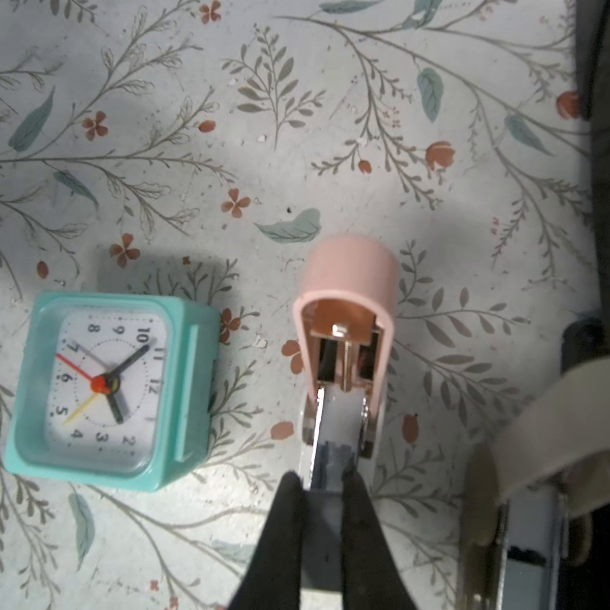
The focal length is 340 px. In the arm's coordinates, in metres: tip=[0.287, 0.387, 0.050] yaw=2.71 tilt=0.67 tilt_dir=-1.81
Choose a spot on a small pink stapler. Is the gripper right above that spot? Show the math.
Small pink stapler: at (347, 296)
Where the gripper would land: (333, 457)
Gap right in the image ≈ 0.011 m
Gap up in the image ≈ 0.044 m
Image right, in the arm's axes = (cos(yaw), sin(yaw)) = (cos(2.71), sin(2.71)) = (-0.908, 0.418)
Image up, in the arm's axes = (-sin(yaw), cos(yaw)) = (-0.418, -0.908)
Move = gap right × image right + gap up × image up = 0.011 × (-0.908, 0.418) + 0.044 × (-0.418, -0.908) = (-0.028, -0.035) m
Goal = tip + move = (0.287, 0.387) + (-0.028, -0.035) = (0.259, 0.352) m
Distance to move = √((-0.028)² + (-0.035)²) = 0.045 m
Lined up (within 0.02 m)? 0.045 ≥ 0.02, so no
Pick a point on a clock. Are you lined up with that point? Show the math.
Clock: at (106, 390)
Where the gripper would land: (333, 457)
Gap right in the image ≈ -0.075 m
Gap up in the image ≈ 0.025 m
Image right, in the arm's axes = (cos(yaw), sin(yaw)) = (cos(2.71), sin(2.71)) = (-0.908, 0.418)
Image up, in the arm's axes = (-sin(yaw), cos(yaw)) = (-0.418, -0.908)
Move = gap right × image right + gap up × image up = -0.075 × (-0.908, 0.418) + 0.025 × (-0.418, -0.908) = (0.058, -0.054) m
Goal = tip + move = (0.287, 0.387) + (0.058, -0.054) = (0.345, 0.333) m
Distance to move = √(0.058² + (-0.054)²) = 0.079 m
Lined up (within 0.02 m)? 0.079 ≥ 0.02, so no
